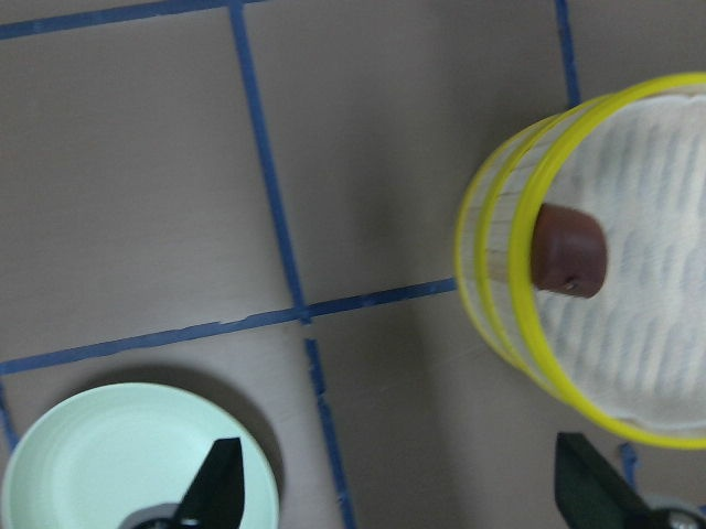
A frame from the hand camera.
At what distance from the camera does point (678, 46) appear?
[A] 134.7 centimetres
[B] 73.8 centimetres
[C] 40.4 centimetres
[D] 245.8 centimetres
C

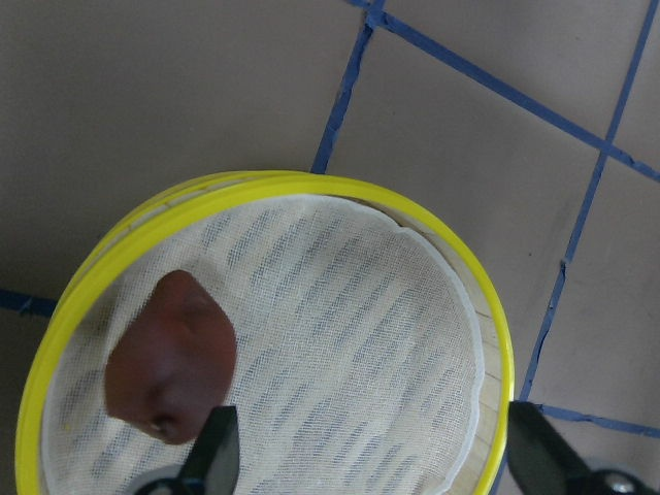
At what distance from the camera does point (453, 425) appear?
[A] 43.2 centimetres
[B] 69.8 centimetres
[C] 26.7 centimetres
C

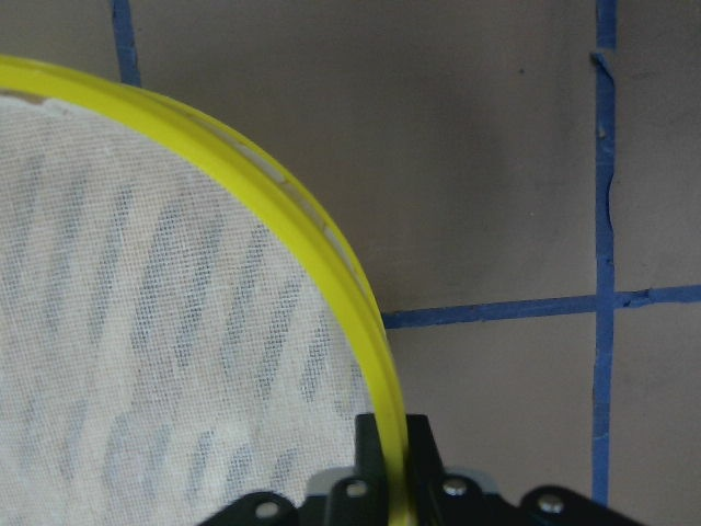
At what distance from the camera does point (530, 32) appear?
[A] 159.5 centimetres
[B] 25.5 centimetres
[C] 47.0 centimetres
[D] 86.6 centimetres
B

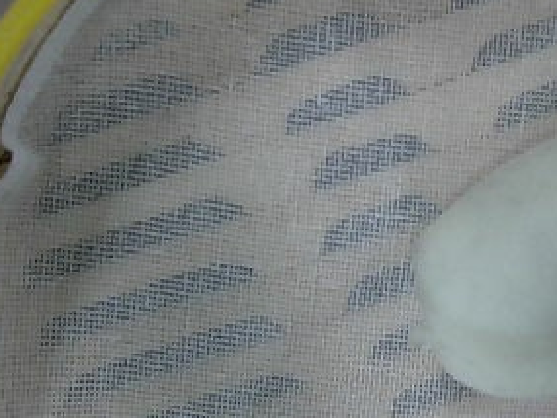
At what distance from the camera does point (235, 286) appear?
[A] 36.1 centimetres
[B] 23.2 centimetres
B

